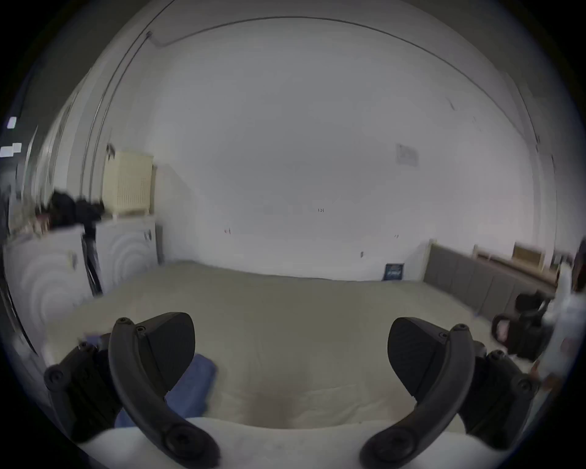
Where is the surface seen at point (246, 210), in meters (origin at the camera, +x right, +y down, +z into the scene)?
(-0.320, -0.162, 1.156)

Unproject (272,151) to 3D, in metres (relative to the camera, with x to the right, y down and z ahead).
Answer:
(-0.136, -0.568, 1.093)

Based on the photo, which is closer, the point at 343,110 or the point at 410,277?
the point at 343,110

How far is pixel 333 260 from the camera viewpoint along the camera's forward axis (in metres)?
1.200

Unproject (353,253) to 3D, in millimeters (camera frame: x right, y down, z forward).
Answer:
(431, 138, 1195)

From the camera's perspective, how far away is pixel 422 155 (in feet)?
3.535

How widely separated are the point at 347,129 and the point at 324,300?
1.146 meters

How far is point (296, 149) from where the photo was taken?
1.091 metres

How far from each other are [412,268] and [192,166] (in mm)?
1925

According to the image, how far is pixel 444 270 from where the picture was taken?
0.896 m

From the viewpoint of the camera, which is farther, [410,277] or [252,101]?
[410,277]

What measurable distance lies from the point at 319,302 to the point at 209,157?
120.4 cm

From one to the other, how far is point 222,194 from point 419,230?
5.033 ft

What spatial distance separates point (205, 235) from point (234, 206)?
316 millimetres

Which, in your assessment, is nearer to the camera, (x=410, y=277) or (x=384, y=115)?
(x=384, y=115)

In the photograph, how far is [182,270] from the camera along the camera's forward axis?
3.200 ft

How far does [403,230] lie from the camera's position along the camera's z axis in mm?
1169

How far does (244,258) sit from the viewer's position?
1.201 meters

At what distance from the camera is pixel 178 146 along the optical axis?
108.0 centimetres

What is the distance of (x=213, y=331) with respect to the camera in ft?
1.680

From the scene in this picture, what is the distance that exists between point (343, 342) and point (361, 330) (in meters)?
0.122
